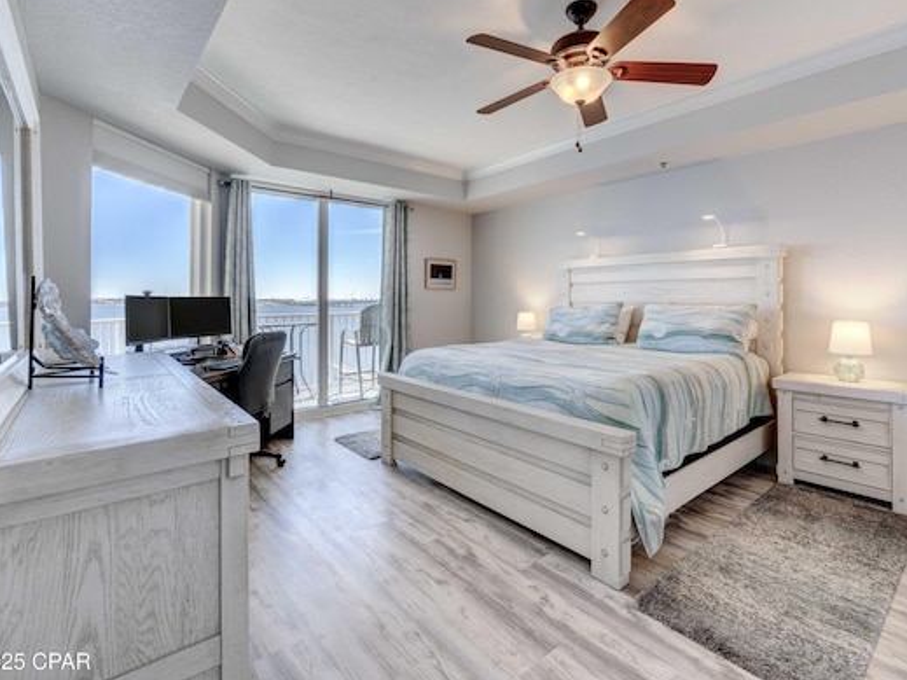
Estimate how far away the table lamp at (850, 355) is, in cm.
282.6
